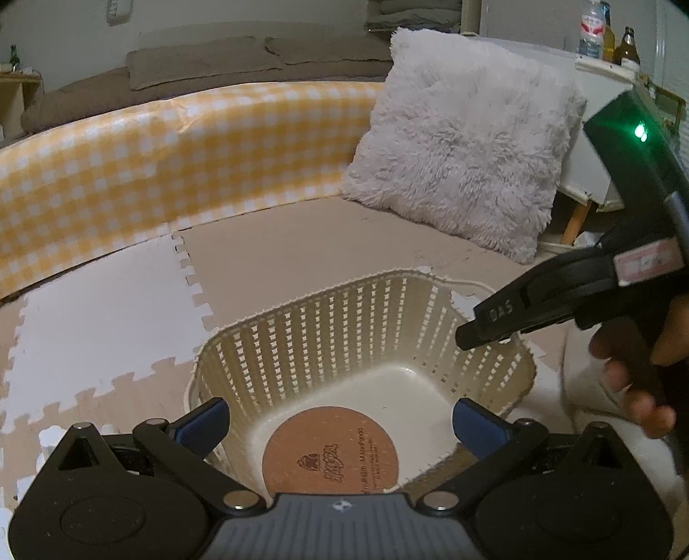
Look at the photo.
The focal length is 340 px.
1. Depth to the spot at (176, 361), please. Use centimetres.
29.3 centimetres
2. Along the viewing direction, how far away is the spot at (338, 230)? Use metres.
0.522 metres
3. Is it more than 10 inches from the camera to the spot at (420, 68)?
yes
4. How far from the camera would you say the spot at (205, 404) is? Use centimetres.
11.3 centimetres
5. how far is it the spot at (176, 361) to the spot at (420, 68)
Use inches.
21.8 inches
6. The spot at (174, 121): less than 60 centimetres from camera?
yes
